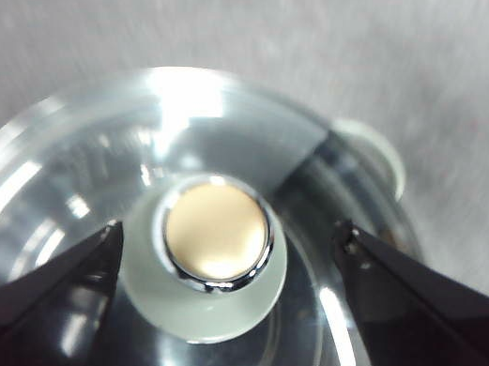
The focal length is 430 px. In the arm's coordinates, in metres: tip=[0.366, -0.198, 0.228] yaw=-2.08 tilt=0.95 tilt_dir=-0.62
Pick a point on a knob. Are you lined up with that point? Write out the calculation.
Knob: at (215, 236)
Where the gripper would land if lowered vertically: (218, 261)
Error right in the picture ≈ -0.002 m
Error up in the picture ≈ 0.009 m
Picture right, in the arm's axes = (cos(yaw), sin(yaw)) = (cos(-2.08), sin(-2.08)) = (-0.487, -0.873)
Picture up, in the arm's axes = (-sin(yaw), cos(yaw)) = (0.873, -0.487)
Move = error right × picture right + error up × picture up = -0.002 × (-0.487, -0.873) + 0.009 × (0.873, -0.487) = (0.009, -0.003) m
Target = tip + move = (0.366, -0.198) + (0.009, -0.003) = (0.375, -0.201) m
Length of the move = √(0.009² + (-0.003)²) = 0.009 m
Lined up (within 0.02 m)? 0.009 < 0.02, so yes
